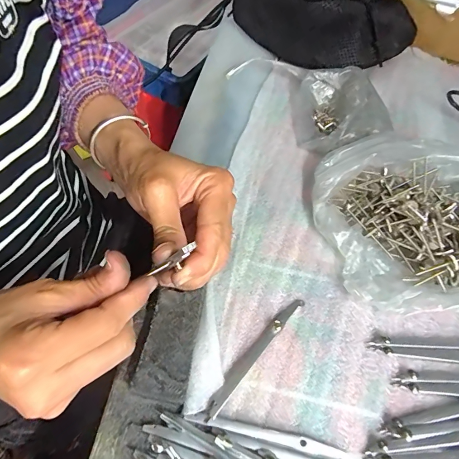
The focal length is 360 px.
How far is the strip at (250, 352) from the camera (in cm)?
29.6
